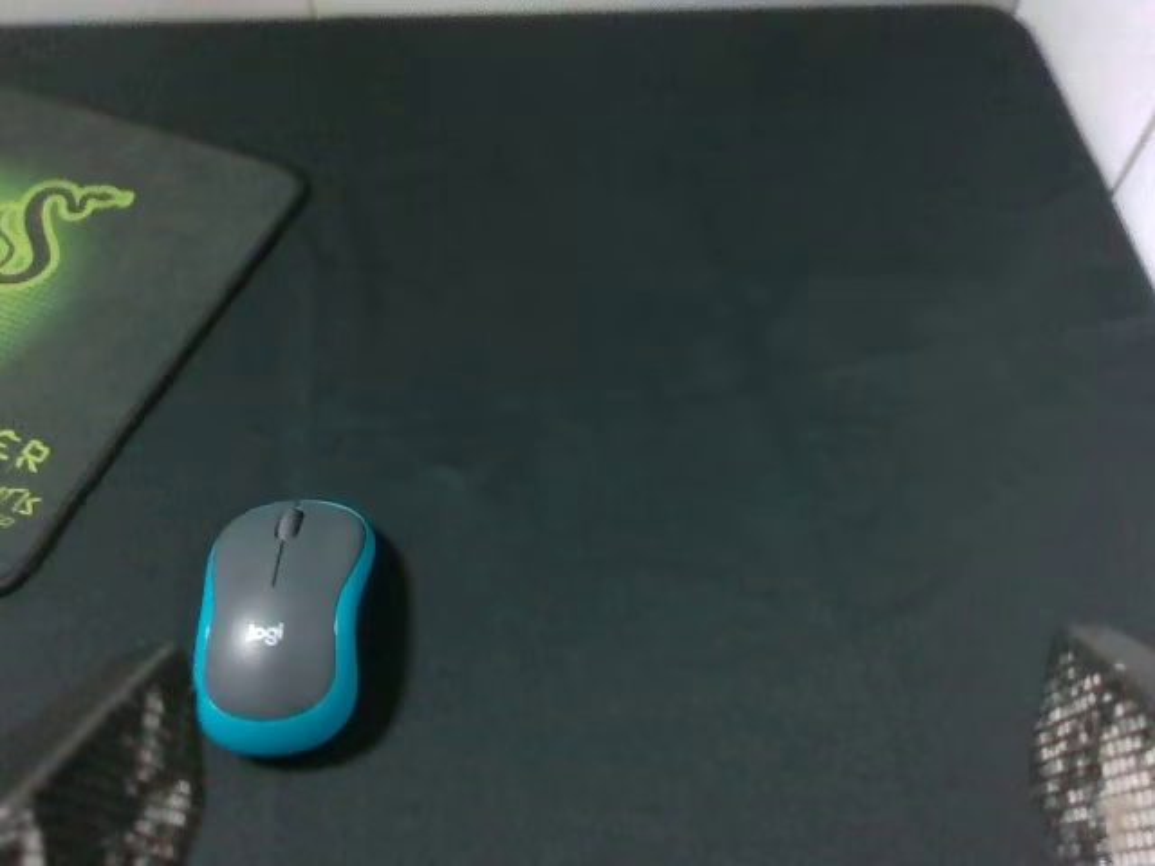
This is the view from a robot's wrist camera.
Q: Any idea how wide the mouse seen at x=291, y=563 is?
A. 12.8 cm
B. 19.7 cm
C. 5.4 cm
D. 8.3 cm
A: C
